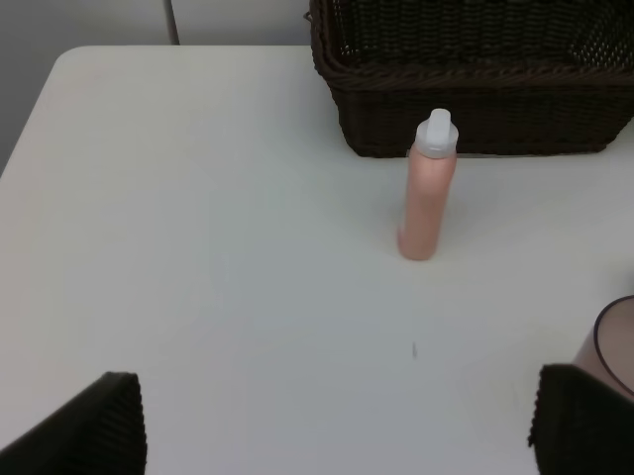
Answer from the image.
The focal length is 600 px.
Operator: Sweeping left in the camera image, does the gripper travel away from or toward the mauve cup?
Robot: away from
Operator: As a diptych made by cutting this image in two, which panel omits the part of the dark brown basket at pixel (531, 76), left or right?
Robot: left
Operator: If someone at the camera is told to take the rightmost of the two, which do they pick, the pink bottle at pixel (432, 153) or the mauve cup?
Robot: the mauve cup
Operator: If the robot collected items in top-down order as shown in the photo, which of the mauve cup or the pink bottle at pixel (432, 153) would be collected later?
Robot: the mauve cup
